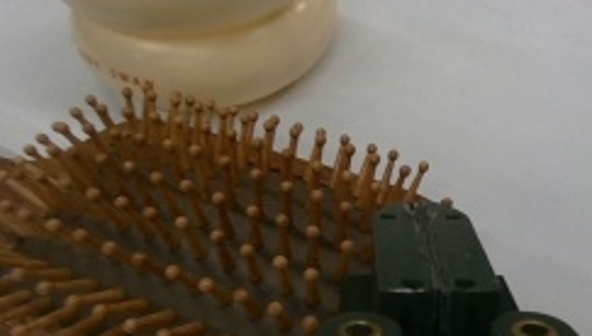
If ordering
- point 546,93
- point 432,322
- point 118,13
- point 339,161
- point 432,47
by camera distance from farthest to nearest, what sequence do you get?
point 432,47, point 546,93, point 118,13, point 339,161, point 432,322

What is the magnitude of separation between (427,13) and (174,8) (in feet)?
0.408

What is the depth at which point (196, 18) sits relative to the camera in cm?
17.8

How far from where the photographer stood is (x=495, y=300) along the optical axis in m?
0.072

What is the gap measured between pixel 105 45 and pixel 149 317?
0.121m

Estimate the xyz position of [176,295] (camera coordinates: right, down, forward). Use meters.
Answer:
(-0.024, 0.027, 0.112)

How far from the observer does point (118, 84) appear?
20.1cm

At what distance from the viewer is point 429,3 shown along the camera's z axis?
252 mm

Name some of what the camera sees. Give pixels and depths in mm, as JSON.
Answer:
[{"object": "brush", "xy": [159, 264], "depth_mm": 117}]

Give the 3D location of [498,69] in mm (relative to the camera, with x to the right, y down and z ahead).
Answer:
(84, -41, 215)

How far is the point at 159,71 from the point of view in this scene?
19.1 cm

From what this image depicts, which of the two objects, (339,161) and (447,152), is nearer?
(339,161)

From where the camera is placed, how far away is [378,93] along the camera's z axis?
0.211 meters

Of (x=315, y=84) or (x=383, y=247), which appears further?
(x=315, y=84)

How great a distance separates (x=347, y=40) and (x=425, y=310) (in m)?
0.181

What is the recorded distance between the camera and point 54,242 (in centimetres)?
13.1

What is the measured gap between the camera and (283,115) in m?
0.207

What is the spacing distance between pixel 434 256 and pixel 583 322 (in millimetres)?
83
